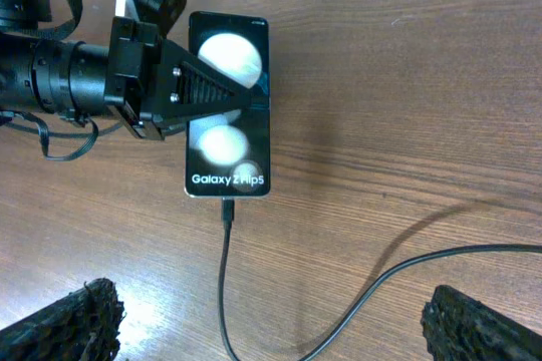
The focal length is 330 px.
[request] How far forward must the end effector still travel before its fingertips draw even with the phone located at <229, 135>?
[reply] 19.2 cm
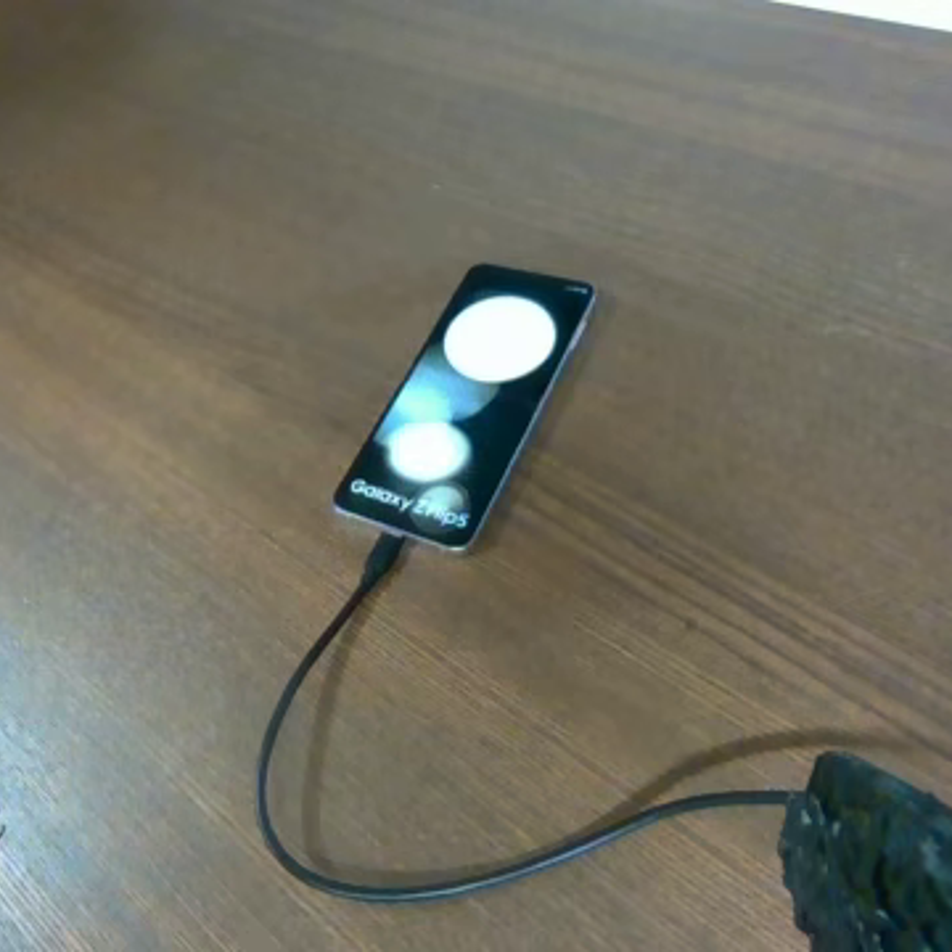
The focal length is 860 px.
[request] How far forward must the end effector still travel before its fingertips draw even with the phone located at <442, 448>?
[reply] 30.1 cm
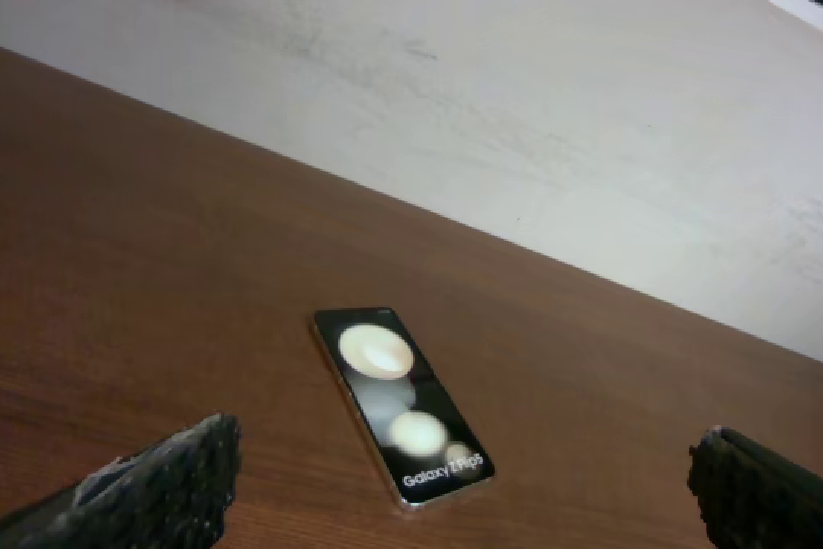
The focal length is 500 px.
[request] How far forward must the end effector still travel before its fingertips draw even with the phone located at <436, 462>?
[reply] 15.2 cm
